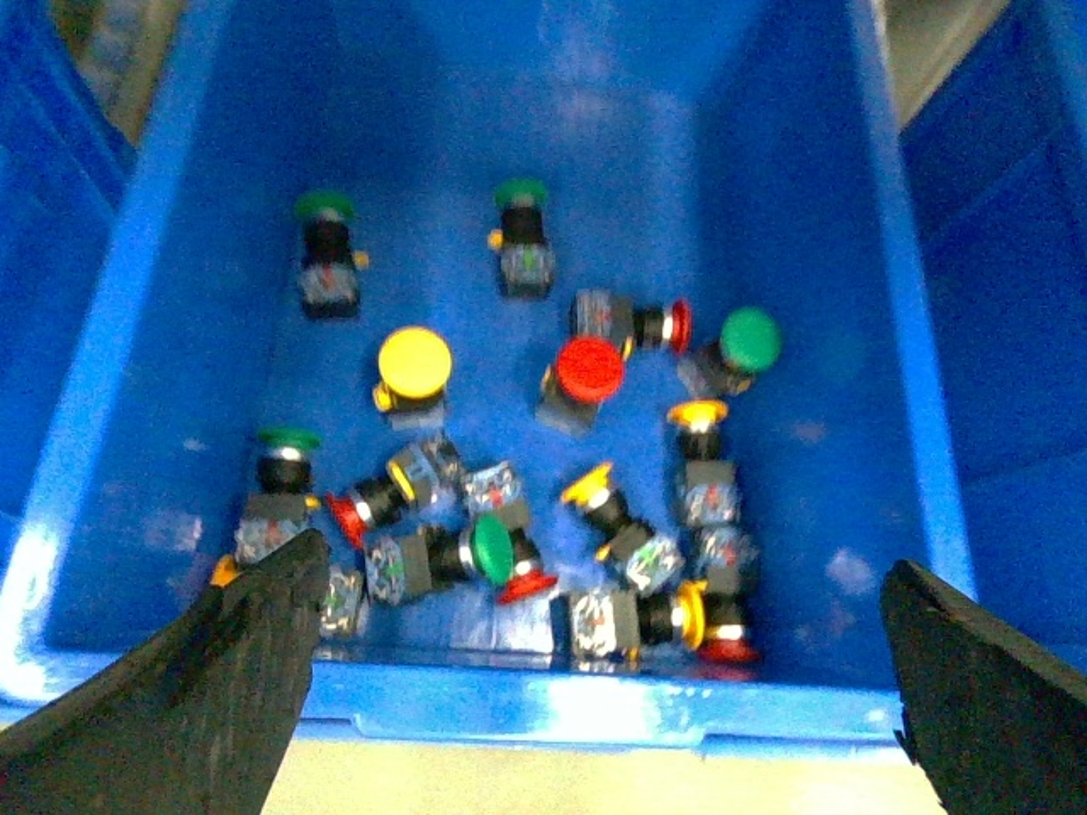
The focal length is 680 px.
Question: Asked to hand over the left-hand one of the two as seen in the picture, which would you give, the red cap at [590, 364] or the yellow cap at [413, 357]?
Answer: the yellow cap

Question: If a reach ended at the red cap at [590, 364] instead of the yellow cap at [413, 357], which way must the arm go to fix it, left or right?
Answer: left

